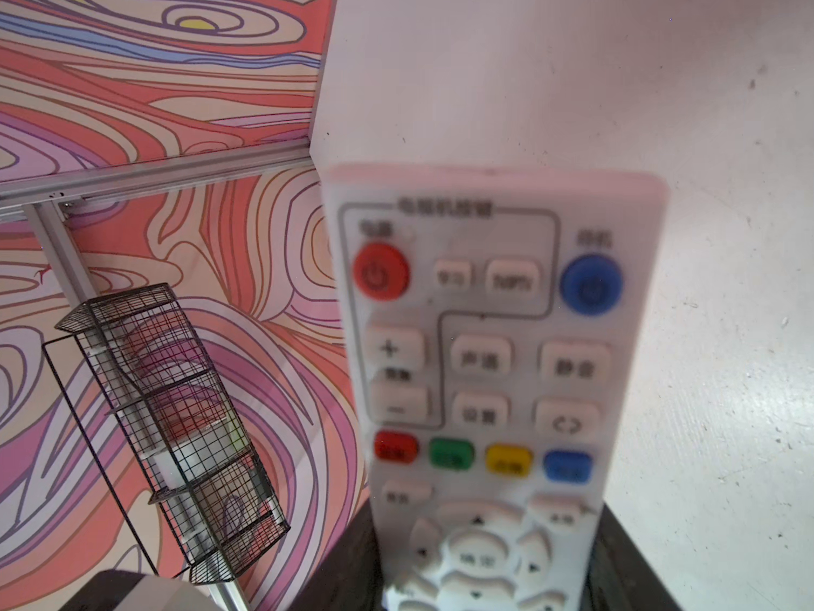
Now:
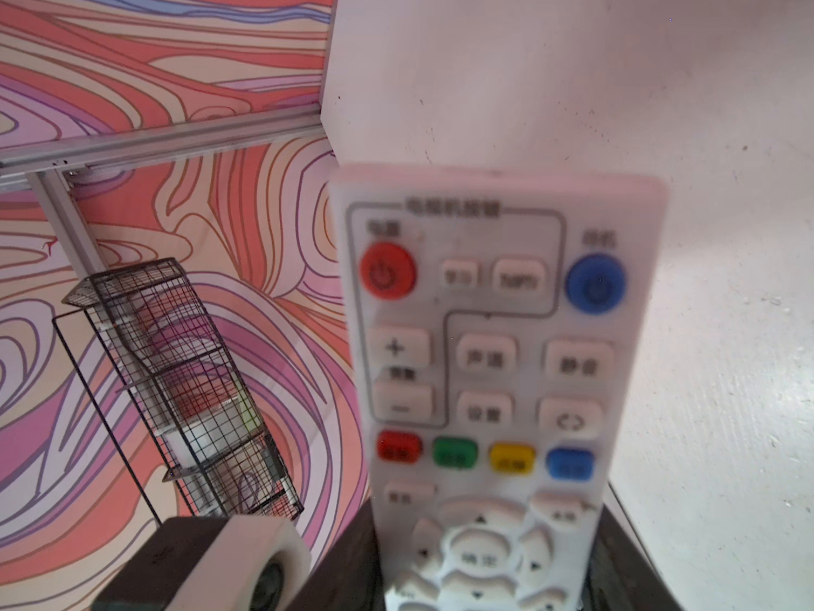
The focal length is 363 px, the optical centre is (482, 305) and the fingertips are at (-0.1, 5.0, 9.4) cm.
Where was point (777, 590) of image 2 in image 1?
[722, 564]
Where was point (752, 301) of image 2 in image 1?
[677, 305]
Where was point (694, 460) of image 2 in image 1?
[647, 450]
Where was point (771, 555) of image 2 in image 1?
[714, 531]
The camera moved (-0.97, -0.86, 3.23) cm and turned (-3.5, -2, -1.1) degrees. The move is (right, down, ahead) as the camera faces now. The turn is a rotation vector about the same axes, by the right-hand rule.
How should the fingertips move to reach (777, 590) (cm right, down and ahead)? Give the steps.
Same point in image 1: (722, 564)
Lens distortion: small
Corrected for the turn = (722, 564) rotated by (3.5, 2, 1.1) degrees = (725, 542)
Disparity in x = 725 − 777 = -52 px
Pixels from centre = 725 − 482 = 243 px
Depth = (focal length × move right − pixels from centre × move ahead) / disparity = (363 × (-0.97) − 243 × 3.23) / (-52) = (-352.11 − 784.89) / (-52) = -1137 / (-52) = 21.9 cm
Right of the camera ≈ 17.9 cm
Down from the camera ≈ 16.1 cm
From the fingertips = (right, down, depth) − fingertips = (17.9, 16.1, 21.9) − (-0.1, 5.0, 9.4) = (18.0, 11.1, 12.5) cm
Between the fingers? no
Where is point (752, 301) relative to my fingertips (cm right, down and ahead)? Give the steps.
Same point in image 1: (677, 305)
Lens distortion: small
Corrected for the turn = (677, 305) rotated by (3.5, 2, 1.1) degrees = (694, 287)
Disparity in x = 694 − 752 = -58 px
Pixels from centre = 694 − 482 = 212 px
Depth = (focal length × move right − pixels from centre × move ahead) / disparity = (363 × (-0.97) − 212 × 3.23) / (-58) = (-352.11 − 684.76) / (-58) = -1036.87 / (-58) = 17.9 cm
Right of the camera = (x − centre x) × depth / focal length = (752 − 482) × 17.9 / 363 = 13.3 cm
Down from the camera = (y − centre y) × depth / focal length = (301 − 305) × 17.9 / 363 = -0.2 cm
From the fingertips = (right, down, depth) − fingertips = (13.3, -0.2, 17.9) − (-0.1, 5.0, 9.4) = (13.4, -5.2, 8.5) cm
Between the fingers? no
